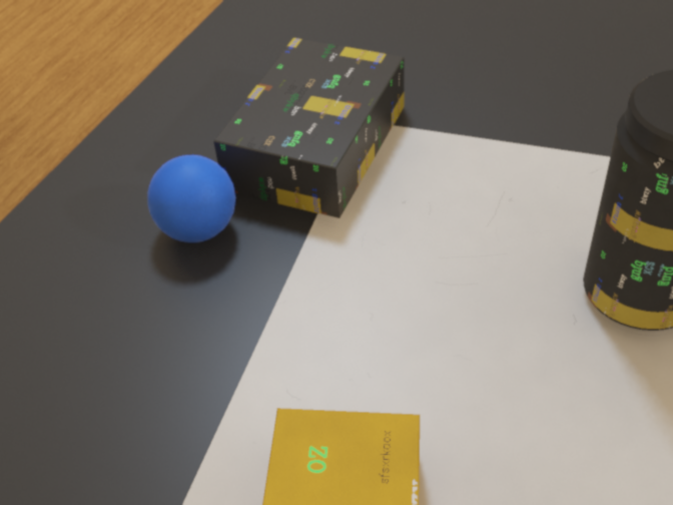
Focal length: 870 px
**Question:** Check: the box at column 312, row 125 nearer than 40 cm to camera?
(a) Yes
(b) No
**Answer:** (b)

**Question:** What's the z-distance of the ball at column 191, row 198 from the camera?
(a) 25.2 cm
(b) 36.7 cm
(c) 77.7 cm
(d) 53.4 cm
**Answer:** (d)

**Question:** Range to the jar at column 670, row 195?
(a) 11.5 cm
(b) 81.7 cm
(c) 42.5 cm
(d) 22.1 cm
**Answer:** (c)

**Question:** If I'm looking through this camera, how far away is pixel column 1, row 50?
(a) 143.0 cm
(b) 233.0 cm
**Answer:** (b)

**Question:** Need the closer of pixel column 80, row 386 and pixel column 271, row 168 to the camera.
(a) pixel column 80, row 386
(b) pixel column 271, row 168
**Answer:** (a)

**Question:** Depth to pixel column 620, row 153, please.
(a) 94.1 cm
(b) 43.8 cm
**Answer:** (b)

